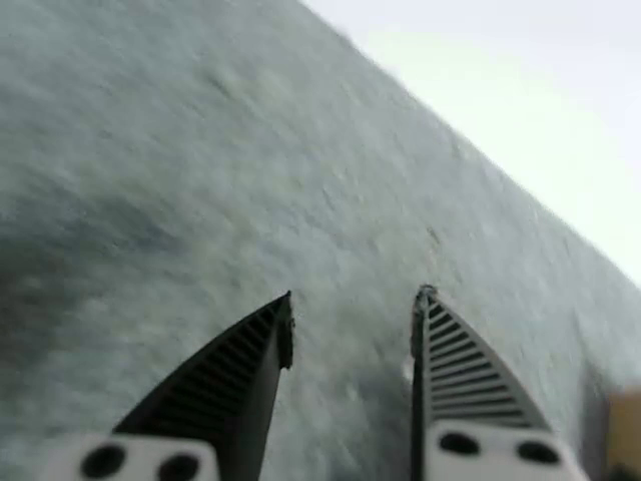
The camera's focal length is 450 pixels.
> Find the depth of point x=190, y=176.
9.1 in
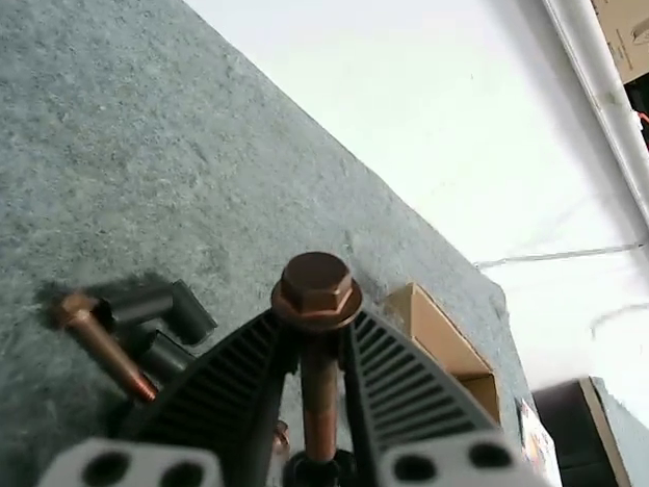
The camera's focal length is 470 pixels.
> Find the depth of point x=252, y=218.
13.4 in
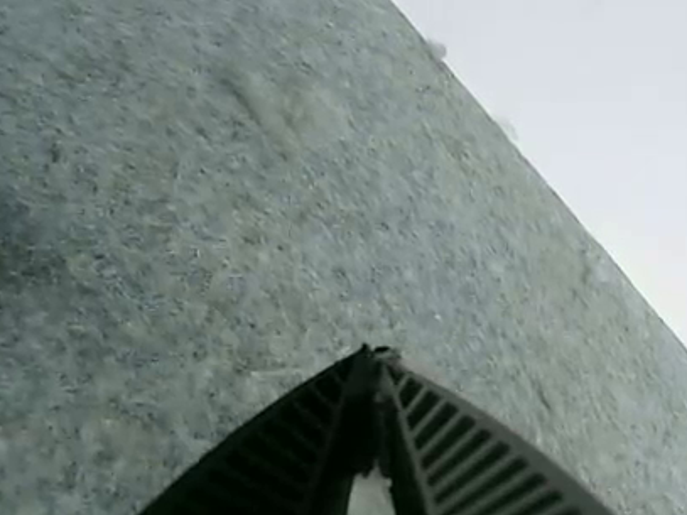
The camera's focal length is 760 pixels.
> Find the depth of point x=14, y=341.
7.3 in
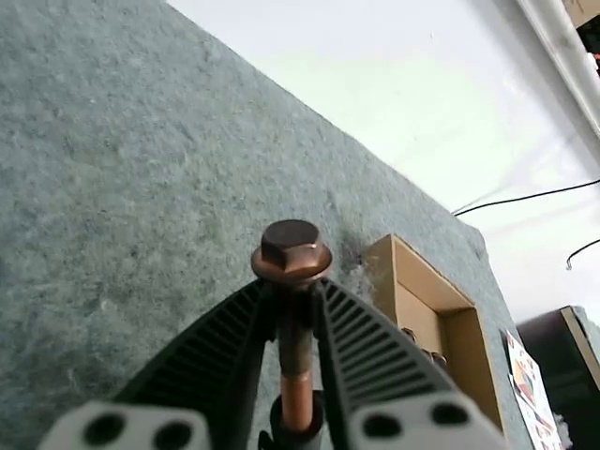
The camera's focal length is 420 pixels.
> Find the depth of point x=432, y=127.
22.7 in
